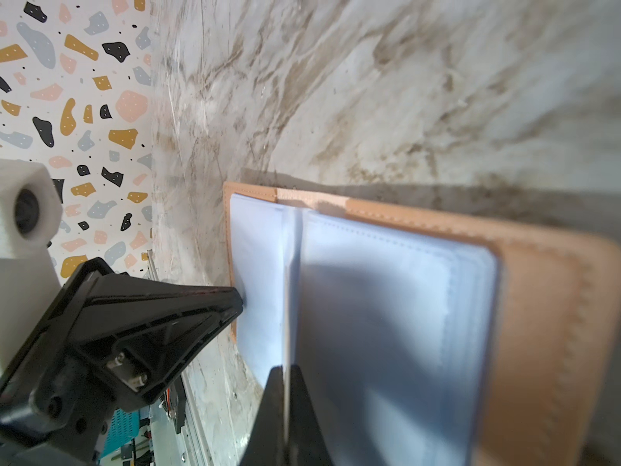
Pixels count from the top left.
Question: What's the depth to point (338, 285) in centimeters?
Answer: 8.8 cm.

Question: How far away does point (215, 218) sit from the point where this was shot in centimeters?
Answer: 21.1 cm.

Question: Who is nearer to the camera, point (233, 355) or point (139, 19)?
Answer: Point (233, 355).

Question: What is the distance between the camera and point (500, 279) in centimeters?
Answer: 5.5 cm.

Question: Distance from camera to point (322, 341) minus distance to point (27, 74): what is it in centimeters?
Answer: -31.9 cm.

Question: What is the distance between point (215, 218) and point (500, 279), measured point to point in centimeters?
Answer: 19.6 cm.

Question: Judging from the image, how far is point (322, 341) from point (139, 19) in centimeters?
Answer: 66.7 cm.

